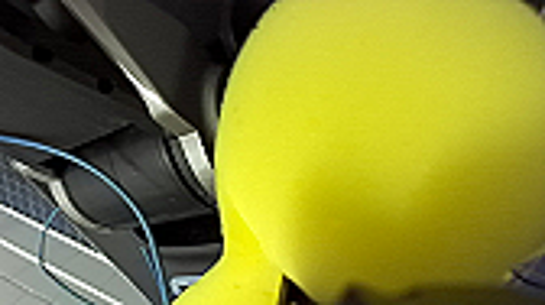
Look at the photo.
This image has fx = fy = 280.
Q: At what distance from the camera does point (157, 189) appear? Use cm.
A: 20.6
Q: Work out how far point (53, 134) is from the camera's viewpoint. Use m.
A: 0.185
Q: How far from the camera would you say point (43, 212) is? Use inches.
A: 40.1
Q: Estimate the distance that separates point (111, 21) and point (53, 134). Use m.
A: 0.086
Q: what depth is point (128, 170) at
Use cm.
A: 20.8
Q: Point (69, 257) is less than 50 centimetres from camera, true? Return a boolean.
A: False
